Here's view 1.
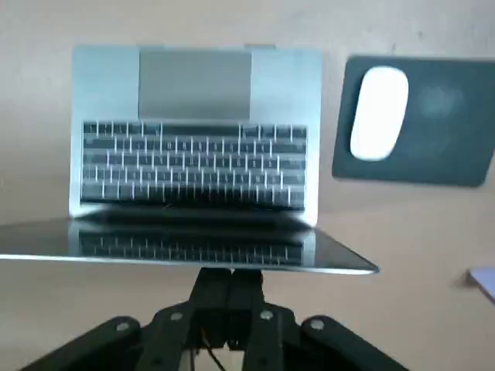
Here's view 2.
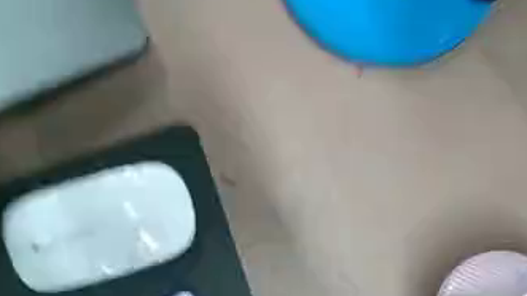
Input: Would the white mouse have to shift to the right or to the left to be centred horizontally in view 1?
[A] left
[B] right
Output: [A]
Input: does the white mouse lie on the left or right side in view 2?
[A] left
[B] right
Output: [A]
